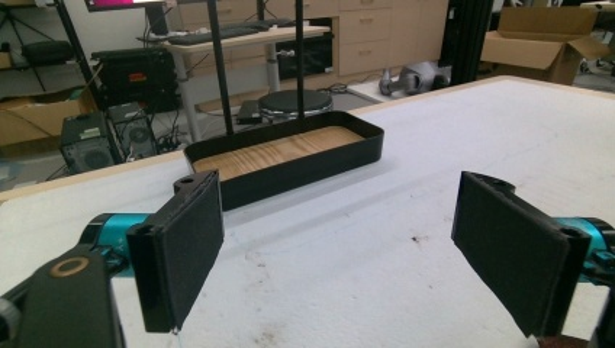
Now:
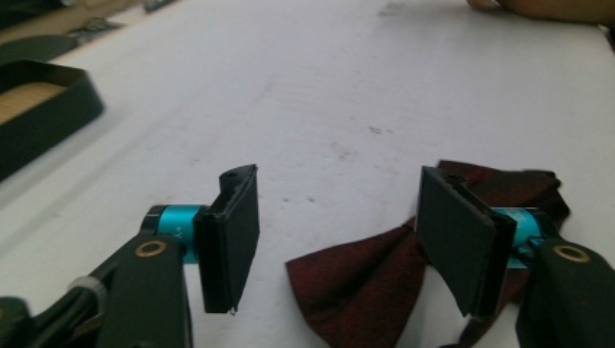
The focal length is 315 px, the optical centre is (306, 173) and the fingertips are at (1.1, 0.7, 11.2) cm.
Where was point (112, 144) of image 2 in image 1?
[383, 184]
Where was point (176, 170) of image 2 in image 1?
[432, 219]
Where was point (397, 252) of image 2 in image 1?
out of view
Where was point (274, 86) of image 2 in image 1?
[526, 186]
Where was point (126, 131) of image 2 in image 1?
[394, 178]
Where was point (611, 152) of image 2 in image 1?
out of view
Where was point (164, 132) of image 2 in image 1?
[424, 189]
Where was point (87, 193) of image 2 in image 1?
[366, 210]
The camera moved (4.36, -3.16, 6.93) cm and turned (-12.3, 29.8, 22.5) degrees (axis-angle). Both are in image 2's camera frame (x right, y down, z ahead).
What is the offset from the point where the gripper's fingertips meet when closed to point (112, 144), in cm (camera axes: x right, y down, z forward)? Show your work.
Match in image 1: (383, 184)
Lens distortion: small
Corrected for the turn = (383, 184) rotated by (12.3, -29.8, -22.5) degrees = (203, 117)
Parallax in x = 203 − 112 = 91 px
Pixels from centre = 203 − 306 = -103 px
Depth = (focal length × move right − pixels from centre × move ahead) ÷ parallax = (315 × 4.36 − (-103) × 6.93) ÷ 91 = (1373.4 − (-713.79)) ÷ 91 = 2087.19 ÷ 91 = 22.9 cm
Right of the camera = (x − centre x) × depth ÷ focal length = (112 − 306) × 22.9 ÷ 315 = -14.1 cm
Down from the camera = (y − centre y) × depth ÷ focal length = (144 − 173) × 22.9 ÷ 315 = -2.1 cm
Offset = (right, down, depth) − fingertips = (-14.1, -2.1, 22.9) − (1.1, 0.7, 11.2) = (-15.2, -2.8, 11.7) cm
Between the fingers? no
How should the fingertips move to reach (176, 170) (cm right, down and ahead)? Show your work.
Match in image 1: (432, 219)
Lens distortion: small
Corrected for the turn = (432, 219) rotated by (12.3, -29.8, -22.5) degrees = (260, 133)
Parallax in x = 260 − 176 = 84 px
Pixels from centre = 260 − 306 = -46 px
Depth = (focal length × move right − pixels from centre × move ahead) ÷ parallax = (315 × 4.36 − (-46) × 6.93) ÷ 84 = (1373.4 − (-318.78)) ÷ 84 = 1692.18 ÷ 84 = 20.1 cm
Right of the camera = (x − centre x) × depth ÷ focal length = (176 − 306) × 20.1 ÷ 315 = -8.3 cm
Down from the camera = (y − centre y) × depth ÷ focal length = (170 − 173) × 20.1 ÷ 315 = -0.2 cm
Offset = (right, down, depth) − fingertips = (-8.3, -0.2, 20.1) − (1.1, 0.7, 11.2) = (-9.4, -0.9, 8.9) cm
Between the fingers? no
